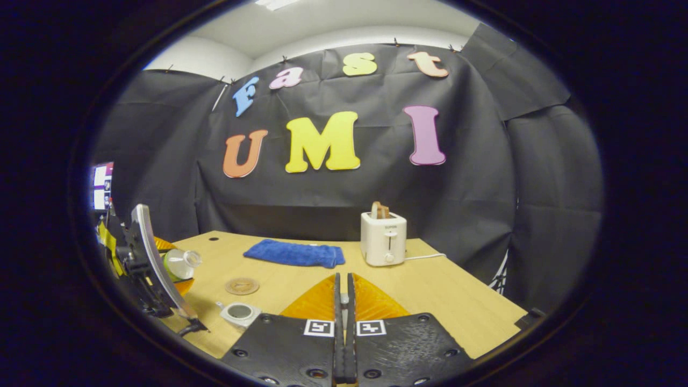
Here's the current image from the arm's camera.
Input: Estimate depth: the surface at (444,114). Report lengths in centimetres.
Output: It's roughly 57.5 centimetres from the lens.
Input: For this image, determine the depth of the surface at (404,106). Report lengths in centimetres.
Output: I'd estimate 63.8 centimetres.
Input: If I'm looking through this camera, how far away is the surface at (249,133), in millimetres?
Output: Somewhere near 853 millimetres.
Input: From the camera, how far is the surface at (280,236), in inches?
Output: Maybe 35.0 inches.
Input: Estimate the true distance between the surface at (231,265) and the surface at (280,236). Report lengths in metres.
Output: About 0.407 metres.
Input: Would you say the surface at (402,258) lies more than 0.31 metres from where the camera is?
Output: yes
